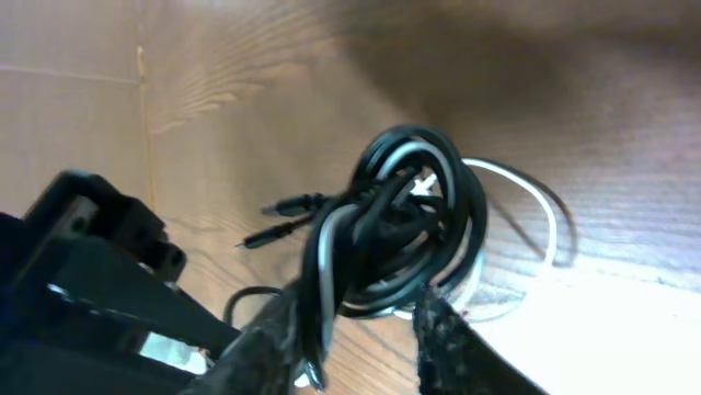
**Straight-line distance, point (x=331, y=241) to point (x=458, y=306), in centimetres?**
As the crow flies, point (x=331, y=241) to point (x=458, y=306) is 16.1 cm.

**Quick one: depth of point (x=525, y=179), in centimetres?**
The estimated depth of point (x=525, y=179) from the camera is 19.9 cm.

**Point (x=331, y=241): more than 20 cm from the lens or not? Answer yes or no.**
No

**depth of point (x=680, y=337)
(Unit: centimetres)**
Point (x=680, y=337) lies at roughly 15.4 cm from the camera.

